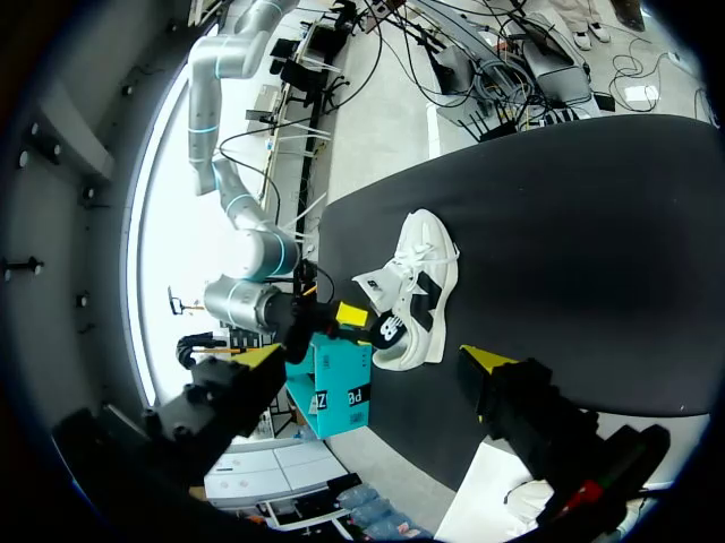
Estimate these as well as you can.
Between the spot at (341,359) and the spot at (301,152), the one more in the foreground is the spot at (341,359).
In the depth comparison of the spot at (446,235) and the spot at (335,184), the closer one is the spot at (446,235).
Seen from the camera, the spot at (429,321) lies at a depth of 15.4 in.
